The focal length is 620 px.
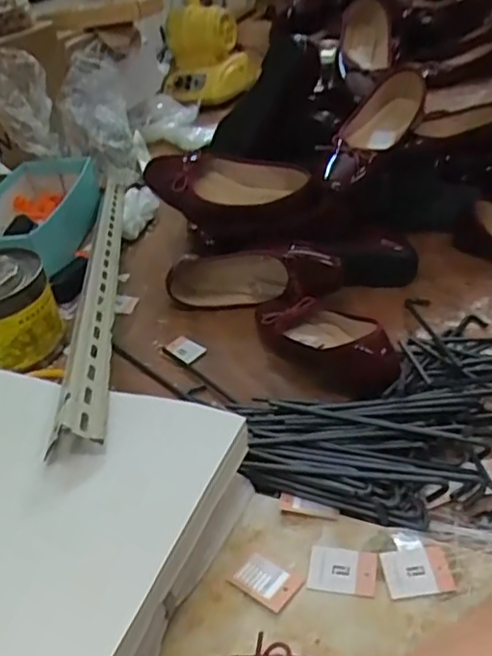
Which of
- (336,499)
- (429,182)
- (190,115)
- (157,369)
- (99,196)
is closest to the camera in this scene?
(336,499)

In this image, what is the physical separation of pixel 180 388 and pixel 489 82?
1032 millimetres

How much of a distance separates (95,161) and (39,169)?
0.304 ft

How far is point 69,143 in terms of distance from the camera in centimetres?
105.4

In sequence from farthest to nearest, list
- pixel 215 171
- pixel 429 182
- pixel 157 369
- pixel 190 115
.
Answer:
pixel 190 115 → pixel 429 182 → pixel 215 171 → pixel 157 369

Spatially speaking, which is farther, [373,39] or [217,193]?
[373,39]

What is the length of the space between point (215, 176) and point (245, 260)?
11.7 centimetres

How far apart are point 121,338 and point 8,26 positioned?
1.775 ft

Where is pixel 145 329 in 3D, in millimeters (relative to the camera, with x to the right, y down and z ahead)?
(-128, 3, 796)

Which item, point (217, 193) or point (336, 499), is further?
point (217, 193)

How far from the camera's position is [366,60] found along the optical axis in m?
0.956

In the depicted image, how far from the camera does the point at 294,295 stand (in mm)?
771

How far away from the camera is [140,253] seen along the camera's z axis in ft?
3.094

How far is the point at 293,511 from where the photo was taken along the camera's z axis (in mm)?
517

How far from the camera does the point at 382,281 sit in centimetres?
83.5

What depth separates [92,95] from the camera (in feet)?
3.397

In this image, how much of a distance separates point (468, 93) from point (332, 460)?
3.370 ft

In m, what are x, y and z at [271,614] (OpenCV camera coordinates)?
(0.019, 0.210, 0.445)

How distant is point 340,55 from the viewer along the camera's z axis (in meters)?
0.866

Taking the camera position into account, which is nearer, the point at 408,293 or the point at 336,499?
the point at 336,499

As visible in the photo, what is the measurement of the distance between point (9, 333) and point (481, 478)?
0.506 meters

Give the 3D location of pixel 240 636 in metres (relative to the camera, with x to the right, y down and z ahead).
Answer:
(-0.004, 0.222, 0.436)

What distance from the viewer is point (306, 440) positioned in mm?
567
